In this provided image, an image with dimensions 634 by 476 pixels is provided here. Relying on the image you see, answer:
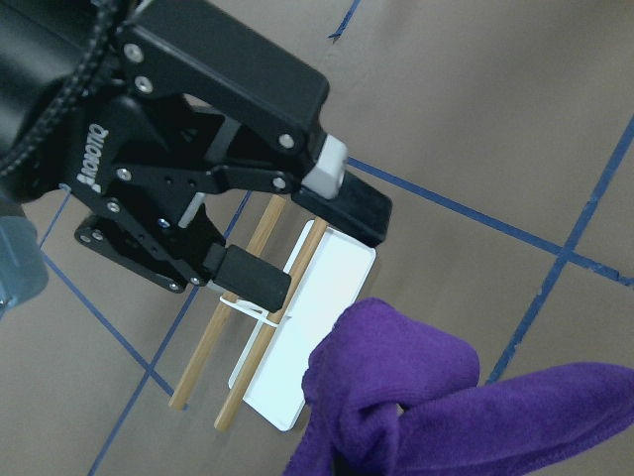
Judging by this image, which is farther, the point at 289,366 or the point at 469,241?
the point at 289,366

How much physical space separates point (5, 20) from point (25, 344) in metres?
0.863

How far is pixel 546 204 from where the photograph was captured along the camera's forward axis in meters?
0.475

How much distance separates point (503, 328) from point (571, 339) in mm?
60

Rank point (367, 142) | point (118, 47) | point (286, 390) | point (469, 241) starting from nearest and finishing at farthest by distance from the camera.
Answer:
point (118, 47)
point (469, 241)
point (286, 390)
point (367, 142)

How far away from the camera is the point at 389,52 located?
62.0cm

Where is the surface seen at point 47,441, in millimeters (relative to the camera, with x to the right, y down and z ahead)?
(-446, 337, 749)

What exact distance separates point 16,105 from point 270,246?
0.481m

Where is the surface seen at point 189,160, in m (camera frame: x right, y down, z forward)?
(-0.051, -0.030, 0.180)

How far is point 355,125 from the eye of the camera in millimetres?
616

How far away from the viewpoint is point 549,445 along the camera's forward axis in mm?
196

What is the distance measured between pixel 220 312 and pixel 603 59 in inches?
19.07

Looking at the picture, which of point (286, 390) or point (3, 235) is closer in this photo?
point (3, 235)

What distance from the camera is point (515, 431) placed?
0.623 feet

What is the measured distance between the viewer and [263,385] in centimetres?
57.8

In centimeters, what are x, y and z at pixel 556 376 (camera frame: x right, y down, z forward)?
(10.5, 6.2, 20.2)

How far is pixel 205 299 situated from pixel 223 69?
550 mm

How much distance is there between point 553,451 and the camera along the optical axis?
20.0 centimetres

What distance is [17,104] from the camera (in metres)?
0.156

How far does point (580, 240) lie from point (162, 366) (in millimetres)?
565

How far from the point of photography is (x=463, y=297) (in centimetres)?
49.0

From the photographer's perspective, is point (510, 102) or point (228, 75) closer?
point (228, 75)

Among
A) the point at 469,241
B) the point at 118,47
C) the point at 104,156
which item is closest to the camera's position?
the point at 118,47
